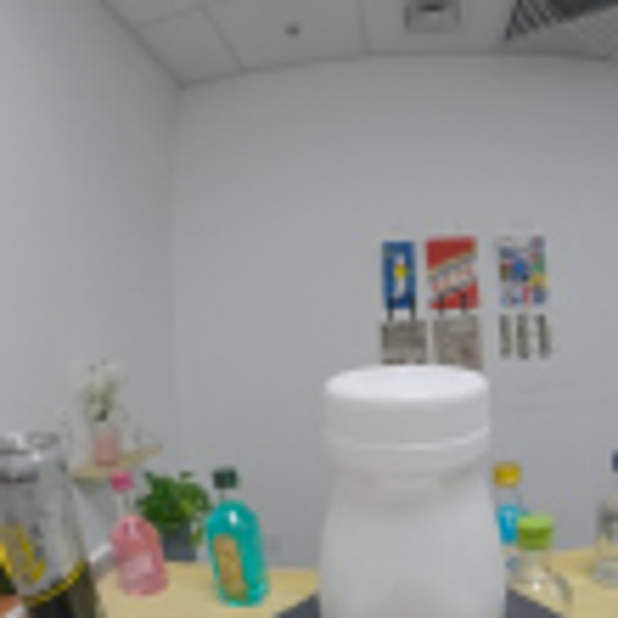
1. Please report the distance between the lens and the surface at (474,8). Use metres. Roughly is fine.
1.6
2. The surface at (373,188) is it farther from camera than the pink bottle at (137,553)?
yes
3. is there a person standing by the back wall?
no, nobody's there
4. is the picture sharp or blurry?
it's pretty blurry and low-res, so fine details and text are hard to make out.
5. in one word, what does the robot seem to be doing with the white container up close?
grasping
